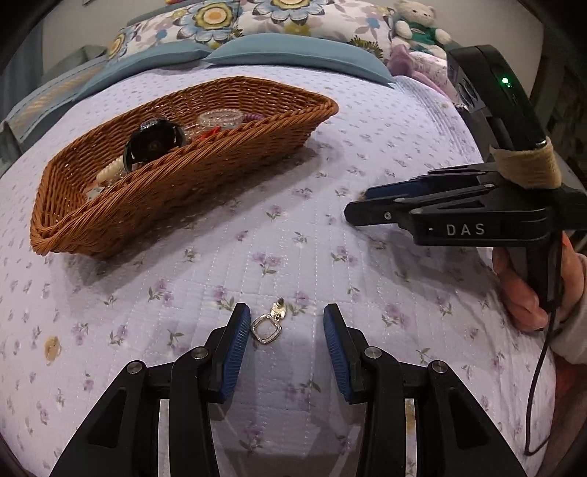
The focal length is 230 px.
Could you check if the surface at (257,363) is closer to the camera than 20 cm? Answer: yes
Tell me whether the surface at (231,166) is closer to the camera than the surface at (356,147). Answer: yes
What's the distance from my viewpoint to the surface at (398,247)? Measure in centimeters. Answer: around 16.0 cm
